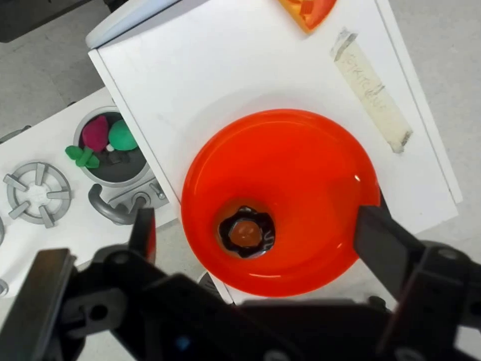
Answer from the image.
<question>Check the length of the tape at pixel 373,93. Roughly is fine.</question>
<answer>roughly 0.12 m</answer>
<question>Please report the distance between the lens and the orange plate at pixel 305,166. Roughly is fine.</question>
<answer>roughly 0.35 m</answer>
